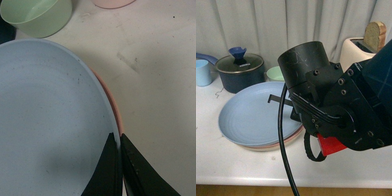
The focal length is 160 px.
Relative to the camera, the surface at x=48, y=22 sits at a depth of 9.5 inches.
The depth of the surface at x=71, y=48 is 9.6 inches.
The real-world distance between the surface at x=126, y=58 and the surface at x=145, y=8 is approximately 3.4 inches.
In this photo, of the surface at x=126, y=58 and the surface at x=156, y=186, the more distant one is the surface at x=126, y=58.
